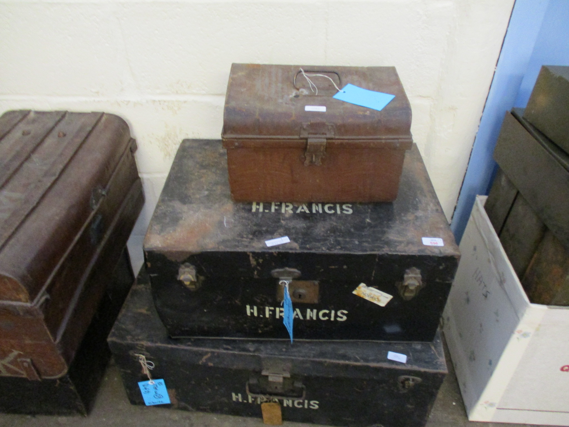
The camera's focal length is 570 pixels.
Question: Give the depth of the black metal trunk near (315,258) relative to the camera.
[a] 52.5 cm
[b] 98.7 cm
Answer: b

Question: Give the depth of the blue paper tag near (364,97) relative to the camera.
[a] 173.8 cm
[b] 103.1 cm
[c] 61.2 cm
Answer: b

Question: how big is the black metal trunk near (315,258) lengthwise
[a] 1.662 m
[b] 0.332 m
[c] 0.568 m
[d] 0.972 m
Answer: c

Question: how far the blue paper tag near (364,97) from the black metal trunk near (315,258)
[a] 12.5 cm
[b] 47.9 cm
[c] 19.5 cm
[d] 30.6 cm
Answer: d

